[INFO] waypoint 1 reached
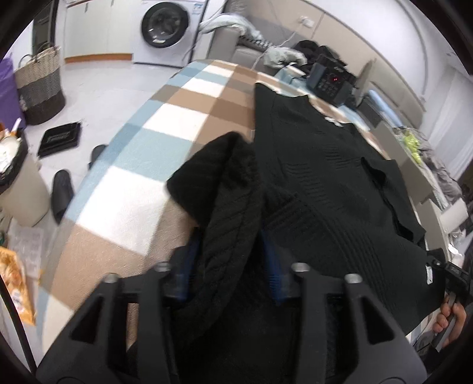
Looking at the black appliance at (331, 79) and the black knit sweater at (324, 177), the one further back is the black appliance.
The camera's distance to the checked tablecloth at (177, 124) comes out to 23.7 cm.
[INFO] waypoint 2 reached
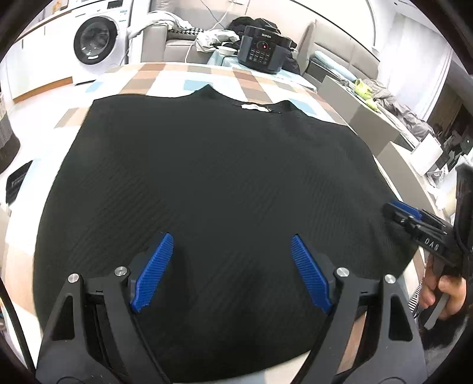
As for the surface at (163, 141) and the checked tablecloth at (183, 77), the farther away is the checked tablecloth at (183, 77).
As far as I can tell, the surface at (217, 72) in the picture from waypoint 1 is 41.1 cm from the camera.
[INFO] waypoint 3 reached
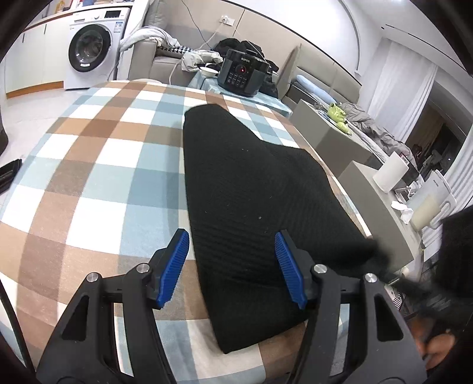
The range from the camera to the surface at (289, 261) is 9.1 cm.
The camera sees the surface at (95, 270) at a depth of 13.7 cm.
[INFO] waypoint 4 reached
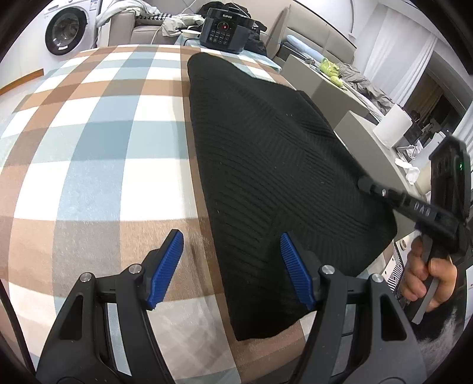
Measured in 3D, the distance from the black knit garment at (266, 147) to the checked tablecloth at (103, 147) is 18.3 cm.
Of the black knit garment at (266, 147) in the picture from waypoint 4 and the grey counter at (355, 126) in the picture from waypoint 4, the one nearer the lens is the black knit garment.
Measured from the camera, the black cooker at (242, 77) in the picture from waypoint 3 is 96.2 cm away.
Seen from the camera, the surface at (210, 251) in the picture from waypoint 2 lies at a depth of 14.0 cm.
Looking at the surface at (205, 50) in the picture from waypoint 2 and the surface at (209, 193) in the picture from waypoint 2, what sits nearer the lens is the surface at (209, 193) in the picture from waypoint 2.
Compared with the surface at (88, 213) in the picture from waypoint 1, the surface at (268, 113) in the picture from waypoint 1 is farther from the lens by 16.8 cm.
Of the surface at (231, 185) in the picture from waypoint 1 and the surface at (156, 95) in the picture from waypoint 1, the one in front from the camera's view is the surface at (231, 185) in the picture from waypoint 1.
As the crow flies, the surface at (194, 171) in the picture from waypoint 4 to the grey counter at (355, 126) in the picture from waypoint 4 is 48.0 cm.
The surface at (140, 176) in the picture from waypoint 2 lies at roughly 16.7 cm from the camera.
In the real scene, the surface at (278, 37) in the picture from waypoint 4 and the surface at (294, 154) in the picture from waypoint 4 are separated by 315.4 cm, point to point.
